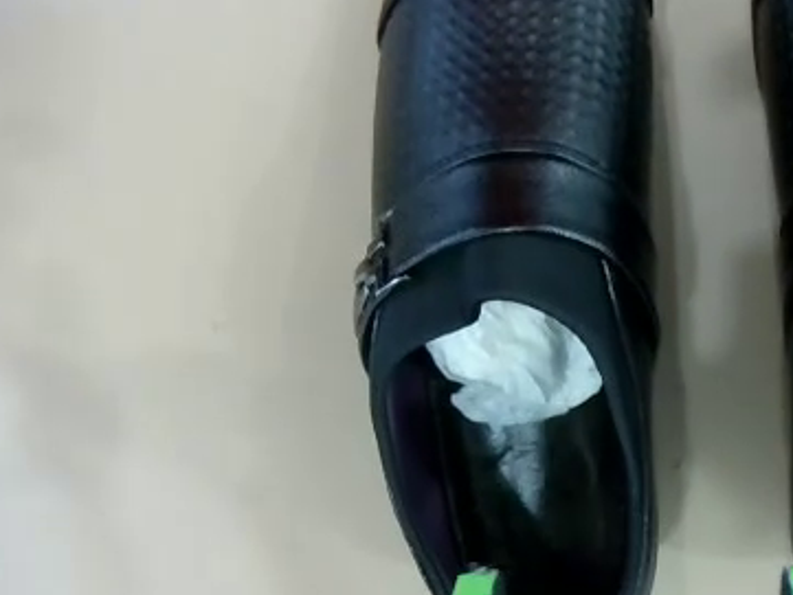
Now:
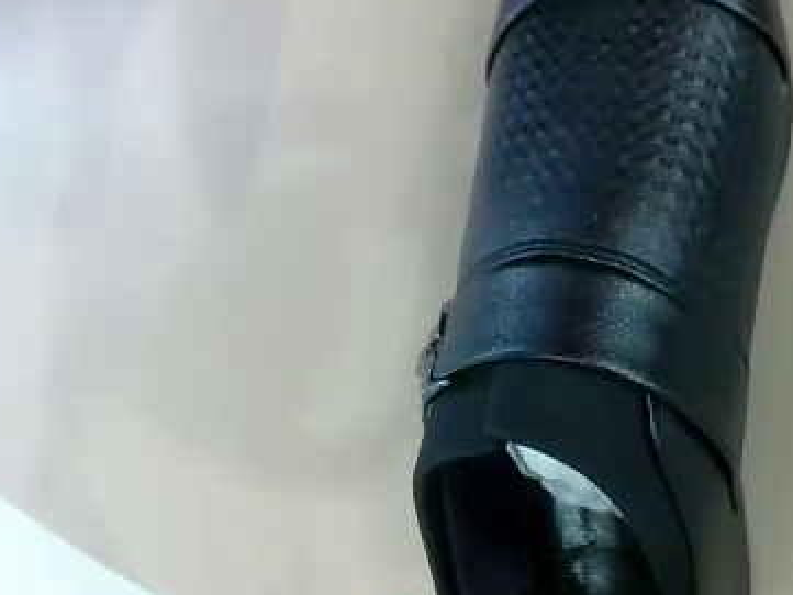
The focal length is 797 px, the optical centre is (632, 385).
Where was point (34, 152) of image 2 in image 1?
out of view
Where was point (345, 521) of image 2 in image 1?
out of view
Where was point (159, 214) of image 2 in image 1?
out of view
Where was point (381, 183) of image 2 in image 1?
out of view
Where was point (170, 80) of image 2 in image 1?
out of view
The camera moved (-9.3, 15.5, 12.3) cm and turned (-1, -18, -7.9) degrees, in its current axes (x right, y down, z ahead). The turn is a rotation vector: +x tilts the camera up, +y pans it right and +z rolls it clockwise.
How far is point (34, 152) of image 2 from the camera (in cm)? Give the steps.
In image 1: out of view, so can't triangulate
Depth ≈ 36.0 cm
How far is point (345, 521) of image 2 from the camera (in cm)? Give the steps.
In image 1: out of view, so can't triangulate
Depth ≈ 31.0 cm
